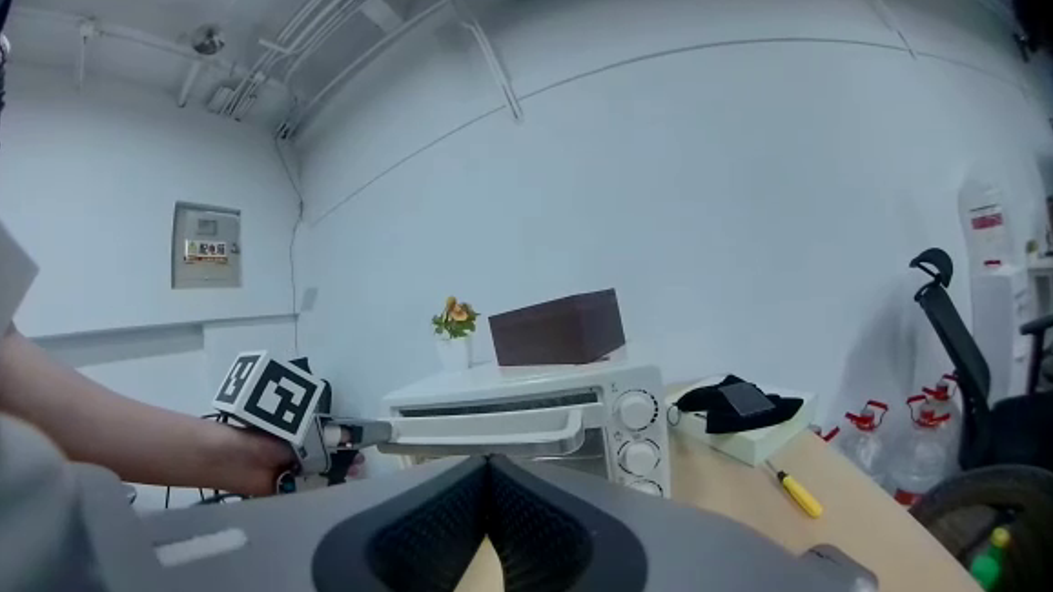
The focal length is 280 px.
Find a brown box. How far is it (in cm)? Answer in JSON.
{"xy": [567, 332], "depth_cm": 38.5}
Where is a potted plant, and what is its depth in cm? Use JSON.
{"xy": [452, 325], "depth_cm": 56.5}
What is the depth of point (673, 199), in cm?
90.3
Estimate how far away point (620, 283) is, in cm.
101.3
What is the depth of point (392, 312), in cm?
146.6
